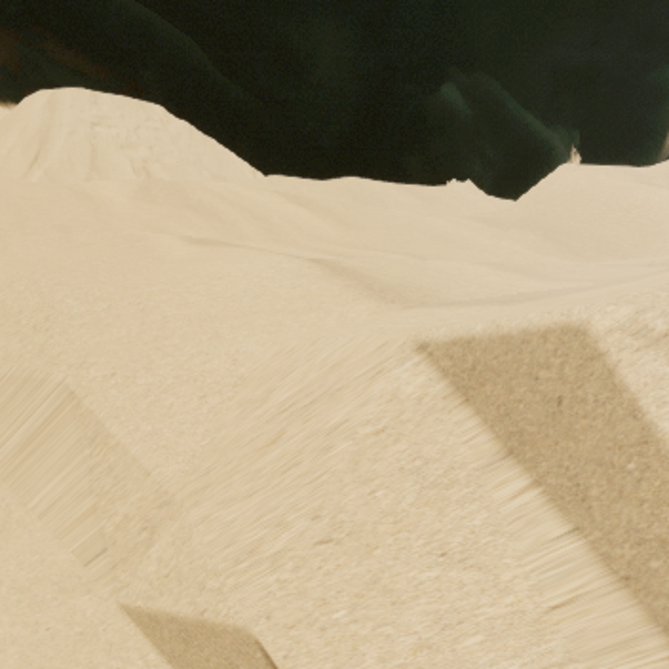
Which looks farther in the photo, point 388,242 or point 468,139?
point 468,139

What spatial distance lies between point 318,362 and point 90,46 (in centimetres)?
3273

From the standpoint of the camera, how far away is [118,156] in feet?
45.6

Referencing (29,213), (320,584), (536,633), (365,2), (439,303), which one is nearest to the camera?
(536,633)

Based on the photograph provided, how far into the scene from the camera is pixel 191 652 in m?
1.76

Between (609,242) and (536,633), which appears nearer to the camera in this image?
(536,633)

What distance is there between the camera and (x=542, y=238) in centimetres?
529

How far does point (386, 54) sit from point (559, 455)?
3885 cm

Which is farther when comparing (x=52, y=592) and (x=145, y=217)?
(x=145, y=217)

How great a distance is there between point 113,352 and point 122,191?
448 centimetres

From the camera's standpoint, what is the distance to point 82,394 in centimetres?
213

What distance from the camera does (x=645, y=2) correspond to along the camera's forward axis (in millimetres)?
39073

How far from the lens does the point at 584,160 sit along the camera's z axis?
4926 cm

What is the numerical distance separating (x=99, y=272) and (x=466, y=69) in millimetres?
38293

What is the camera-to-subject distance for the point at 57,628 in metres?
2.09

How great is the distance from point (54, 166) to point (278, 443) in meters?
12.7

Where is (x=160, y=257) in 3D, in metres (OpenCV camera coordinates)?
(-0.96, -0.43, 3.23)

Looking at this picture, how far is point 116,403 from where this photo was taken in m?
2.05

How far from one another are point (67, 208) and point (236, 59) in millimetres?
25535

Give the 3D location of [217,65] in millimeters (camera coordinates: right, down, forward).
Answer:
(-5628, -12946, 27537)

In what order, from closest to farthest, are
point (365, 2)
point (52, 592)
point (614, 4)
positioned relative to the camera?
point (52, 592) < point (365, 2) < point (614, 4)

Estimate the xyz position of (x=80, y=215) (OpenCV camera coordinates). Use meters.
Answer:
(-2.26, -1.07, 5.16)

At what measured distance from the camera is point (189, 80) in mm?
31071
